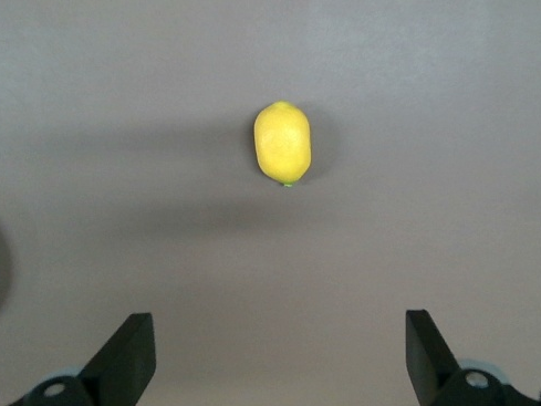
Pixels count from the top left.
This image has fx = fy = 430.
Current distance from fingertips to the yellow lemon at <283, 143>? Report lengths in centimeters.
about 27.8 centimeters

